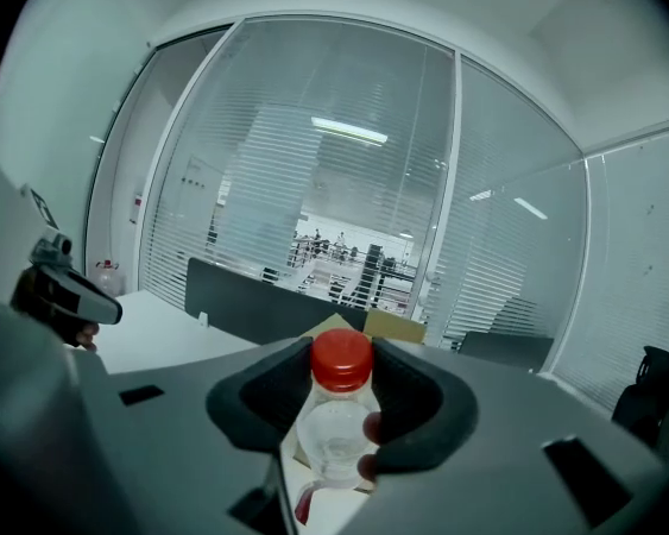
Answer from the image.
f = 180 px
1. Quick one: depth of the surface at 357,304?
65.4 cm
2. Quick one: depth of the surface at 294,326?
61.2 cm
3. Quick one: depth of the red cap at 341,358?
10.2 cm
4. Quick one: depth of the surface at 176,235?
63.2 cm
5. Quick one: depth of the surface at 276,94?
52.6 cm
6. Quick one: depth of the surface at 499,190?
54.6 cm
